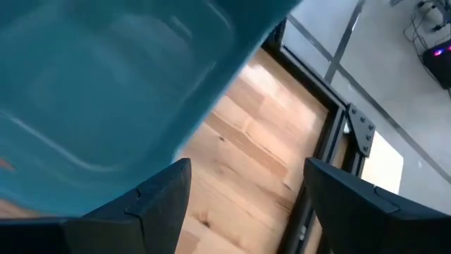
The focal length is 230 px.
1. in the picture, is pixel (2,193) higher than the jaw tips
No.
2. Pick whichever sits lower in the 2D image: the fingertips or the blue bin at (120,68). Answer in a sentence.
The fingertips are lower in the 2D image.
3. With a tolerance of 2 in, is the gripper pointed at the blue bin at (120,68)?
no
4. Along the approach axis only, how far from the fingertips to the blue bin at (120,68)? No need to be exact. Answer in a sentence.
The fingertips would come level with the blue bin at (120,68) after a forward move of 13 cm.
